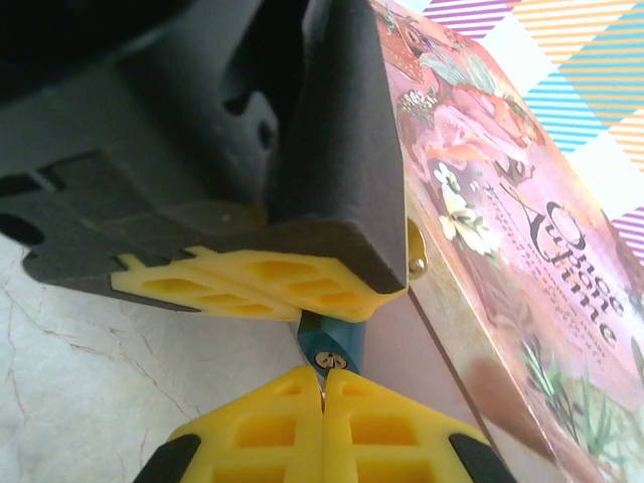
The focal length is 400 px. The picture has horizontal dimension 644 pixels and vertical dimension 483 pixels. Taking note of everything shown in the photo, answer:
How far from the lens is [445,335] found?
4.45 inches

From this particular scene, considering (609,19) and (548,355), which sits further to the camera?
(609,19)

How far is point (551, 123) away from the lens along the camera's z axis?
0.449m

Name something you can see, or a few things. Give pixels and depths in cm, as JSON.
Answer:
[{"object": "pink tin", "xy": [483, 231], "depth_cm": 13.4}]

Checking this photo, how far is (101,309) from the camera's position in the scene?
136 mm

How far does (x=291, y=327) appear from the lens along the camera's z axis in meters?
0.174

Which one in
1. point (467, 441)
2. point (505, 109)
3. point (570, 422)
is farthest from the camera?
point (505, 109)

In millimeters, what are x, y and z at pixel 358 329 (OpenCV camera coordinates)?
(10, 21, 97)

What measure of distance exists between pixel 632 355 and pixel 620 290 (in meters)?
0.039

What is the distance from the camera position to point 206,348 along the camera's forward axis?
149 mm

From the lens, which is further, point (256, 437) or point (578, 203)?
point (578, 203)

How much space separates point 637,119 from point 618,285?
12.79 inches

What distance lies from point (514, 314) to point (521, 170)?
9.2cm

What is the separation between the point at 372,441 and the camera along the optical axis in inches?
2.86

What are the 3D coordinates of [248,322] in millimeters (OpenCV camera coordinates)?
(-29, 33, 164)

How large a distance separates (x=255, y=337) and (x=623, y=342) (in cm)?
14.4

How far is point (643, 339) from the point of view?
0.163 m

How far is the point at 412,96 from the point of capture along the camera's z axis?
15.5 cm
